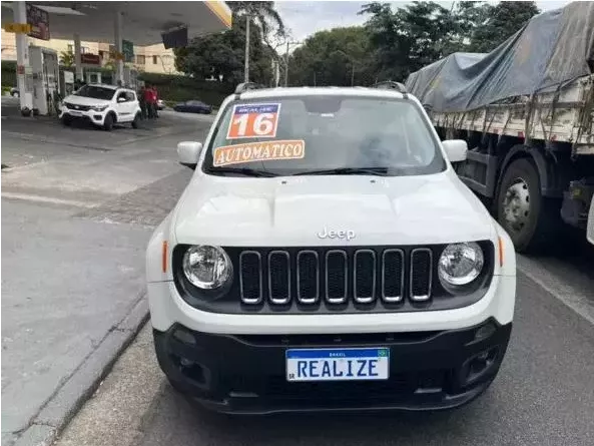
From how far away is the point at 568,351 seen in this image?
13.4 ft

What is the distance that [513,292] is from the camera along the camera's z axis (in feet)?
9.51

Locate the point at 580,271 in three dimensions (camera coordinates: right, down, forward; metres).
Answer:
(3.04, 0.51, 6.11)

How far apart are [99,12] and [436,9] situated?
1762 cm

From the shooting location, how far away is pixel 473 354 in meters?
2.73

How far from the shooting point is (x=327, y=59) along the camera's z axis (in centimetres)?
6902

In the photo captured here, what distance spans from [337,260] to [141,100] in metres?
28.9

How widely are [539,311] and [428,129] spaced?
196cm

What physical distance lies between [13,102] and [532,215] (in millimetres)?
31880

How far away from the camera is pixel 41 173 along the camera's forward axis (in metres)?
11.0

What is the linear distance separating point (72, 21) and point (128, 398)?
99.0 feet

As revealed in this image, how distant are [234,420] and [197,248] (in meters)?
1.07

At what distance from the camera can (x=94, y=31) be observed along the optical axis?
33.8 m

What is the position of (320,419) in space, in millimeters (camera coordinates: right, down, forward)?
(128, 1095, 3210)

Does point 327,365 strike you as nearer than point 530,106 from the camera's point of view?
Yes

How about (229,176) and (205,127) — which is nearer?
(229,176)

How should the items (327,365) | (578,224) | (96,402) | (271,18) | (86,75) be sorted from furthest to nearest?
(271,18) > (86,75) > (578,224) > (96,402) > (327,365)

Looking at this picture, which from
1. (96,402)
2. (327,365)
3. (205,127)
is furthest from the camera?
(205,127)

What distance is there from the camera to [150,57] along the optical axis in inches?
2780

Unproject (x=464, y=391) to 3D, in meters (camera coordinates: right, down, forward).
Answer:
(0.82, 0.83, 2.81)

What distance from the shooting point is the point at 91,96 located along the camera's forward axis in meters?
21.3

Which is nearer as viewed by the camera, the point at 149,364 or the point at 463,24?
the point at 149,364

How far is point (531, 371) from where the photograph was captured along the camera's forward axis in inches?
148
